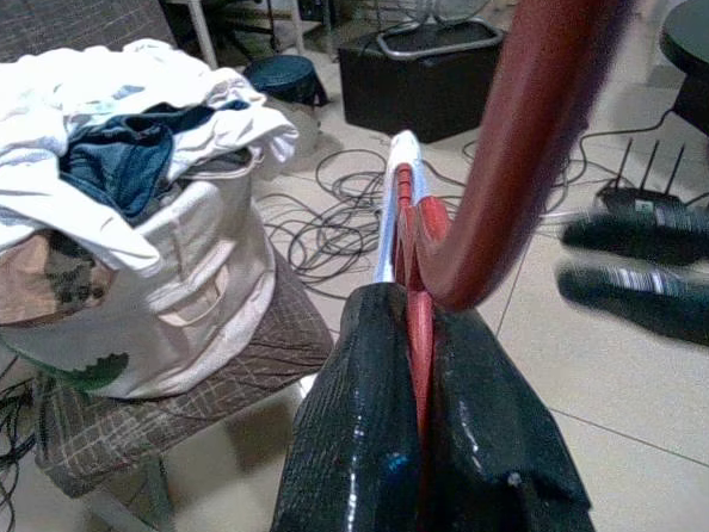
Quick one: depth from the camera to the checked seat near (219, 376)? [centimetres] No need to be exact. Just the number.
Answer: 66
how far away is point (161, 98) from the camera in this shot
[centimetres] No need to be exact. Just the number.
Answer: 51
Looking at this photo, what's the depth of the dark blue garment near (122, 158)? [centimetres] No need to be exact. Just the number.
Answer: 47
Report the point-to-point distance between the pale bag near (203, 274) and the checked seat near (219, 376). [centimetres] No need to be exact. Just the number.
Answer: 16
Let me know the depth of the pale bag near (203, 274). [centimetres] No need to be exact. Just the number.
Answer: 58
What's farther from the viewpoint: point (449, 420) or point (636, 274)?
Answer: point (636, 274)
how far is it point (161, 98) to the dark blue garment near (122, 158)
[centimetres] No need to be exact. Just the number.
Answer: 9
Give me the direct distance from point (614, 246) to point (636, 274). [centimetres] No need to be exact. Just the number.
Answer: 2
